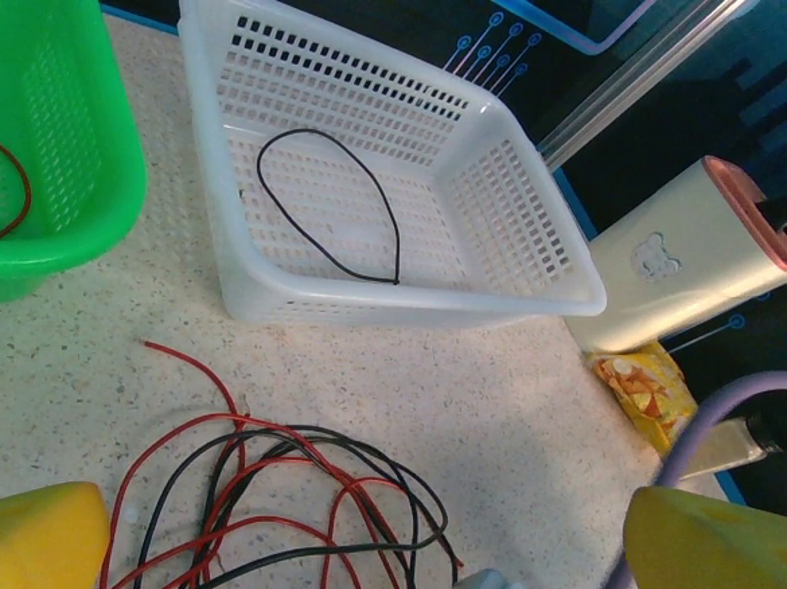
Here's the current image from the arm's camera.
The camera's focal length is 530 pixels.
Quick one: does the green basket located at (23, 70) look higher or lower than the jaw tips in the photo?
higher
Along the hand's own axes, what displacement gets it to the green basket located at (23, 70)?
left by 22.7cm, up by 6.5cm, forward by 30.9cm
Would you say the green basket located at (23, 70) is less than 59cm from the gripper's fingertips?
yes
